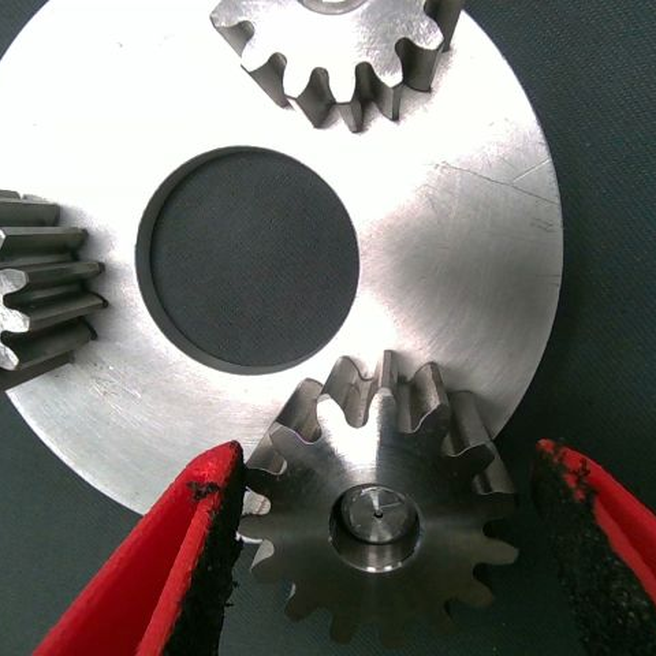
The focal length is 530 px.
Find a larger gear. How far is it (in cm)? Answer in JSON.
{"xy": [380, 479], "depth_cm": 9.1}
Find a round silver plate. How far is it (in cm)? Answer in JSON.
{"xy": [112, 92], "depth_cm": 11.1}
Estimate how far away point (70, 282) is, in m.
0.111
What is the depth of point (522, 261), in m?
0.113
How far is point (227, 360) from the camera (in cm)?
12.7
